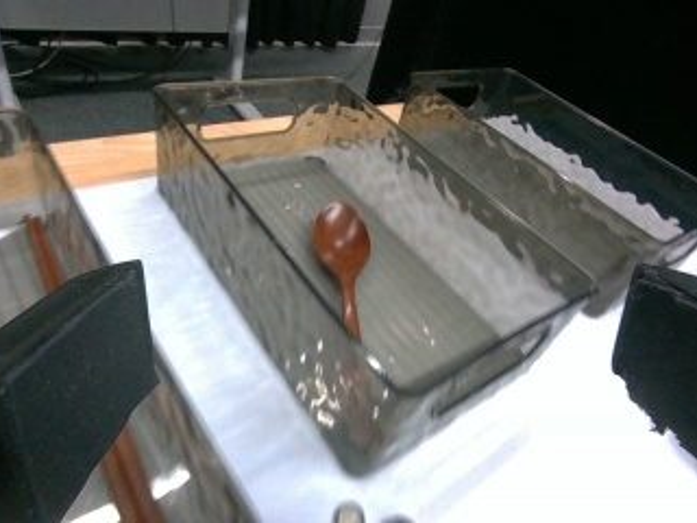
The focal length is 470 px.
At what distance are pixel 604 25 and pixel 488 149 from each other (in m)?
0.932

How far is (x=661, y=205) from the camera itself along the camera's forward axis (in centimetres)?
43.8

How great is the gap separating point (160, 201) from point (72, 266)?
10.5 centimetres

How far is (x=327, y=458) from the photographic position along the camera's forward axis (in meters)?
0.230

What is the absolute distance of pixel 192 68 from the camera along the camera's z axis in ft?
6.364

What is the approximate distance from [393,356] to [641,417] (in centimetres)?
16.4

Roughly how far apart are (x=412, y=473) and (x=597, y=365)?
0.170 meters

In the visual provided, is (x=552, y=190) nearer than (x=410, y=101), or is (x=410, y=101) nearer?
(x=552, y=190)

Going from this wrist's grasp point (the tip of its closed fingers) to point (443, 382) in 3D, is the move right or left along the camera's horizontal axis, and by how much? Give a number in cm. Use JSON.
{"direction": "right", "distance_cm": 3.0}

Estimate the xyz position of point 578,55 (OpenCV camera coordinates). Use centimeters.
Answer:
(54.8, -49.2, 113.7)

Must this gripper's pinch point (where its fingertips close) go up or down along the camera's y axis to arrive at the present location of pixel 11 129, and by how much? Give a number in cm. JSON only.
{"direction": "up", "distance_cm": 7.9}

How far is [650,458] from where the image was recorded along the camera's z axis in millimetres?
279

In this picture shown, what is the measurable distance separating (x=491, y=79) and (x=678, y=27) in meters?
0.736

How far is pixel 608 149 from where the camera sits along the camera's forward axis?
1.512ft

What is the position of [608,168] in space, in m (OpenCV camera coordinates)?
(0.254, -0.090, 0.466)

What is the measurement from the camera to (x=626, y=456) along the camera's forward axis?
0.277 meters

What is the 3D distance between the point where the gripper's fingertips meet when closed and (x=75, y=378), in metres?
0.067

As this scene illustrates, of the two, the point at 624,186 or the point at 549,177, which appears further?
the point at 624,186

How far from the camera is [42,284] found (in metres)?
0.259

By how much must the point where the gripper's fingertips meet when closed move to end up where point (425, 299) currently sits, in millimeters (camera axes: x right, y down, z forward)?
(46, 19, 216)

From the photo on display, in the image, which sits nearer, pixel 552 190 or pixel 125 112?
pixel 552 190

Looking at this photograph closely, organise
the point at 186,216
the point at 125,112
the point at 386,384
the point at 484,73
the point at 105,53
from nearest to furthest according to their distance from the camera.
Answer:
1. the point at 386,384
2. the point at 186,216
3. the point at 484,73
4. the point at 125,112
5. the point at 105,53

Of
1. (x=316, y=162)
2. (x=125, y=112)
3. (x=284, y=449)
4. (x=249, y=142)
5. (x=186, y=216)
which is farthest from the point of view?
(x=125, y=112)

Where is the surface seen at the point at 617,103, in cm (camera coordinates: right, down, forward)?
(61.5, -36.2, 109.2)

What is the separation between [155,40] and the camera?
1983 millimetres

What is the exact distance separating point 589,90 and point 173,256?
45.43 inches

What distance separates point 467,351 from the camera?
0.305 metres
